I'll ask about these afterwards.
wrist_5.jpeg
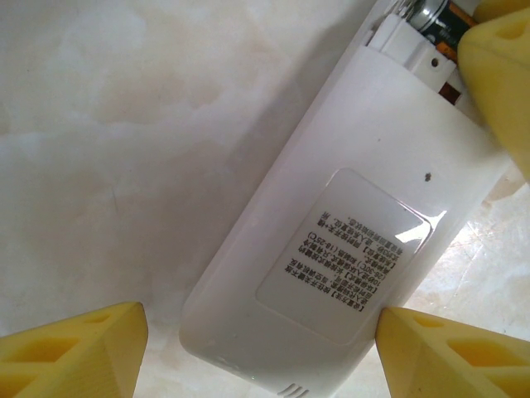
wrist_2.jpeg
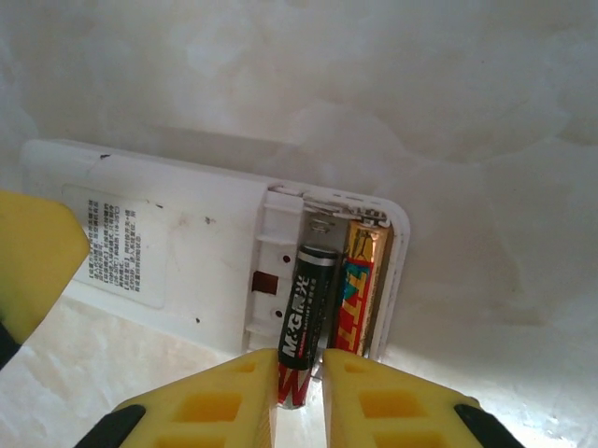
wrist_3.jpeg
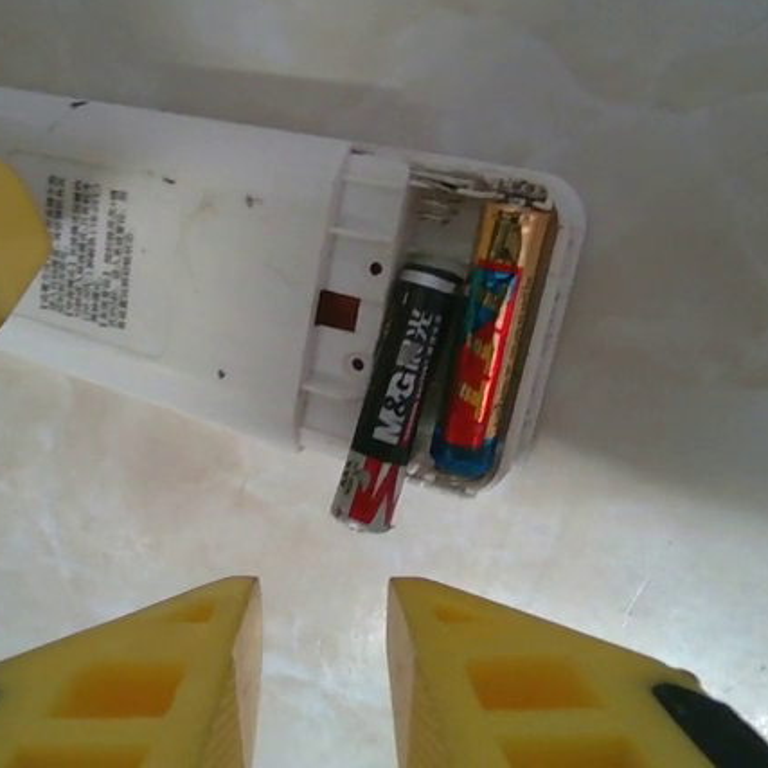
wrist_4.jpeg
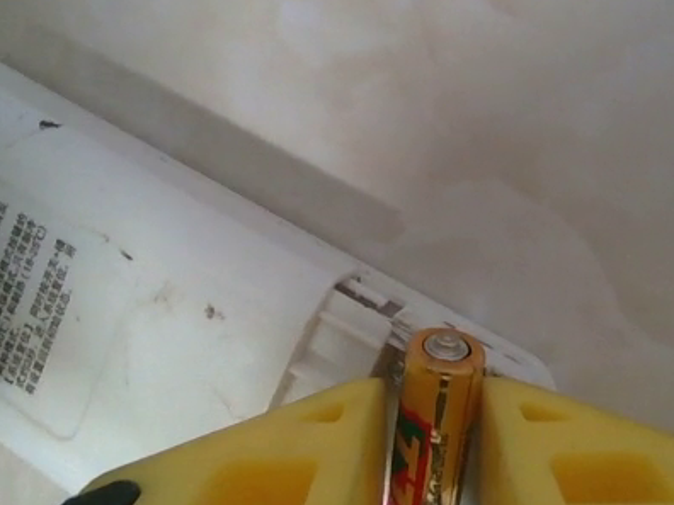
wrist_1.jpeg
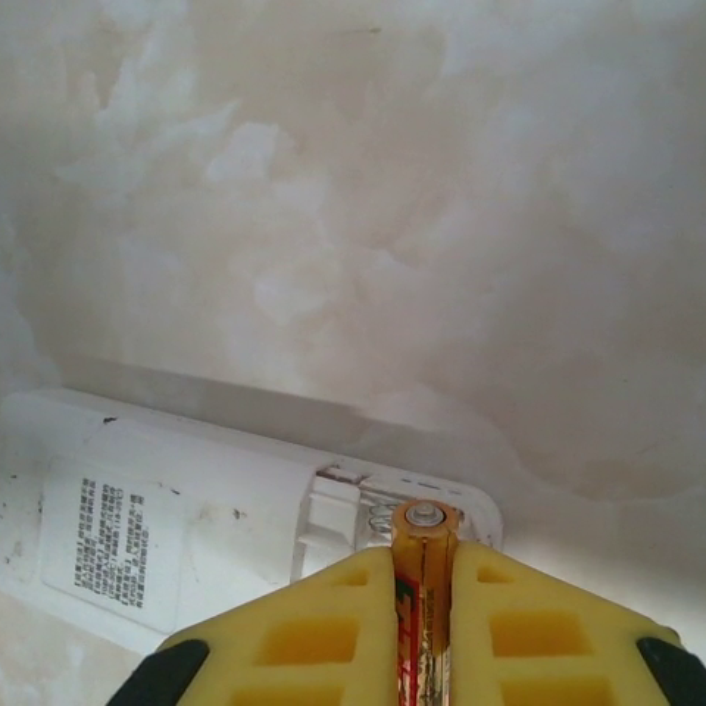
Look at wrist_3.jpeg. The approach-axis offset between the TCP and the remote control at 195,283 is 4 centimetres.
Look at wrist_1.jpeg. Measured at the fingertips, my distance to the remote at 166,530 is 6 centimetres.
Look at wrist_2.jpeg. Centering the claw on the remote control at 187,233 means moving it 3 centimetres to the left and 3 centimetres up.
